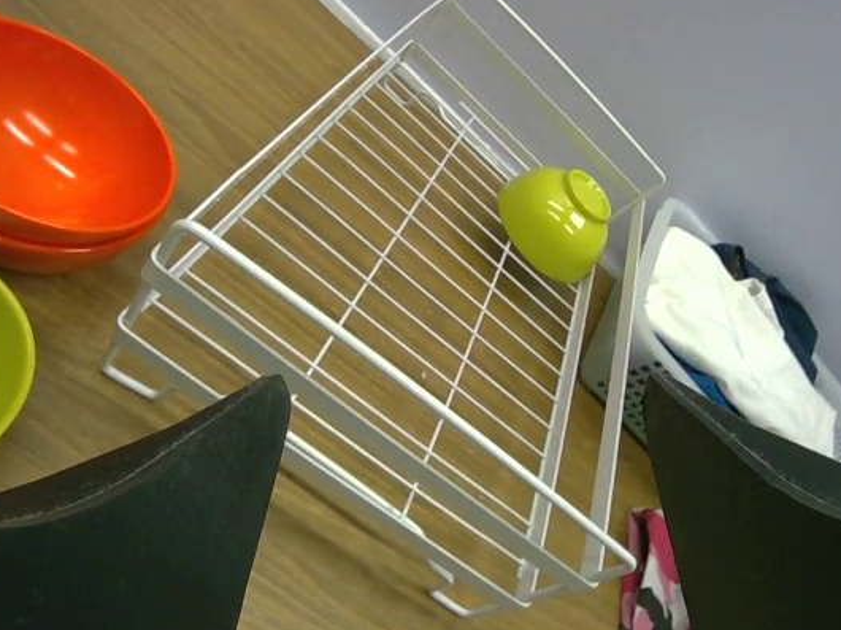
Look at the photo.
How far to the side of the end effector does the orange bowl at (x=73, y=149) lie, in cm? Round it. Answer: Left by 21 cm
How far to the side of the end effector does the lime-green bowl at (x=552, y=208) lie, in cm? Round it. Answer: Right by 6 cm
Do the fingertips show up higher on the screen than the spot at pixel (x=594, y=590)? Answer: Yes
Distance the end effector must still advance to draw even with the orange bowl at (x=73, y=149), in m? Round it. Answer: 0.19 m
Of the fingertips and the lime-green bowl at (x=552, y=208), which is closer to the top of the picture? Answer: The lime-green bowl at (x=552, y=208)
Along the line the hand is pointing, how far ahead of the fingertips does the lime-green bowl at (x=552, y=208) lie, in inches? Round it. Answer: 12 in
